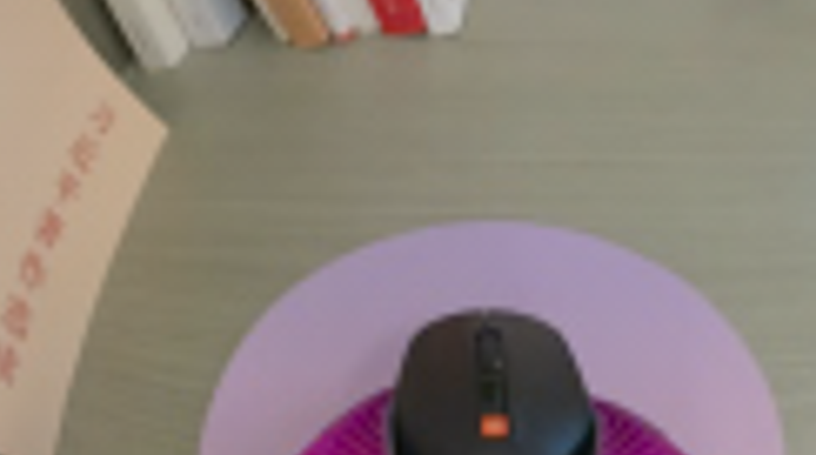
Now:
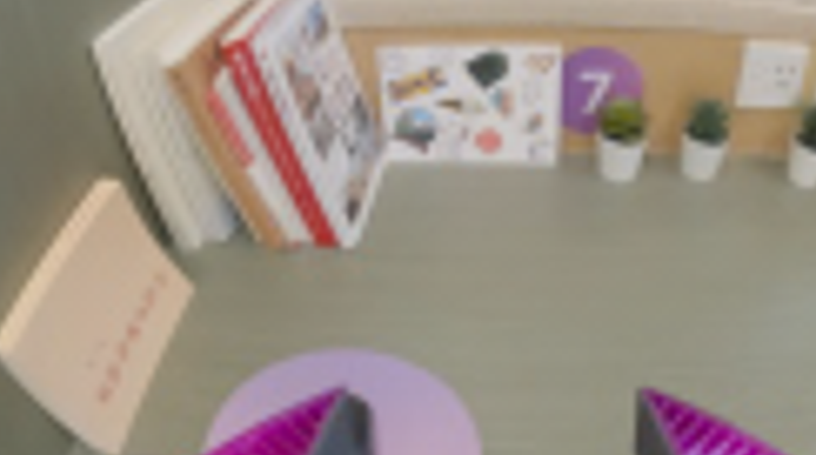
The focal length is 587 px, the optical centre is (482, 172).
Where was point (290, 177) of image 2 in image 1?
out of view
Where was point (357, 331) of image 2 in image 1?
[488, 182]
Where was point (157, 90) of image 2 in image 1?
out of view
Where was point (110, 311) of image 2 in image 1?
[2, 190]
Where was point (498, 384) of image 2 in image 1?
[773, 276]
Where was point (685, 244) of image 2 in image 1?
out of view
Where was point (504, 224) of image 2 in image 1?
[694, 2]
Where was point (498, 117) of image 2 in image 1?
out of view
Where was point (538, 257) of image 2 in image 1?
[763, 53]
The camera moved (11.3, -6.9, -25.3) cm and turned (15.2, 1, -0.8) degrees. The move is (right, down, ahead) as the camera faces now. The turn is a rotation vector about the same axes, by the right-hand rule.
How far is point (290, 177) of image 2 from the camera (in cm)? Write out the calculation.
In image 1: out of view, so can't triangulate
Depth by eye ≈ 56.0 cm
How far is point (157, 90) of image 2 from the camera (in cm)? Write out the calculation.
In image 1: out of view, so can't triangulate
Depth by eye ≈ 50.8 cm
